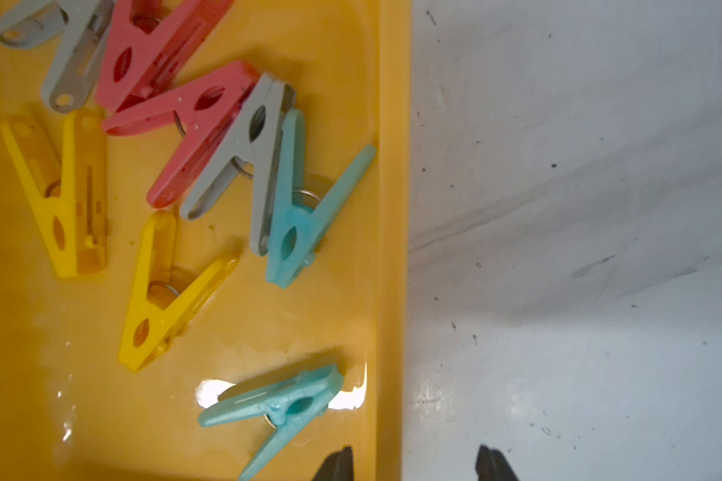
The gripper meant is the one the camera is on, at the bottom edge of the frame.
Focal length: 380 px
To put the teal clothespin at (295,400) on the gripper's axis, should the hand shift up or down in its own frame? For pointing at the teal clothespin at (295,400), the required vertical shift in the gripper frame is down.
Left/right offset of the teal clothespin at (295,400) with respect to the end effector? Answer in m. 0.046 m to the left to line up with the teal clothespin at (295,400).
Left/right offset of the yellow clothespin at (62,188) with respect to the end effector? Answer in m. 0.126 m to the left to line up with the yellow clothespin at (62,188).
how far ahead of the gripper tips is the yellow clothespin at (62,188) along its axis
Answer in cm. I'd say 6.6 cm.
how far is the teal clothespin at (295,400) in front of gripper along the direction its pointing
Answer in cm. 4.2 cm along the approach axis.
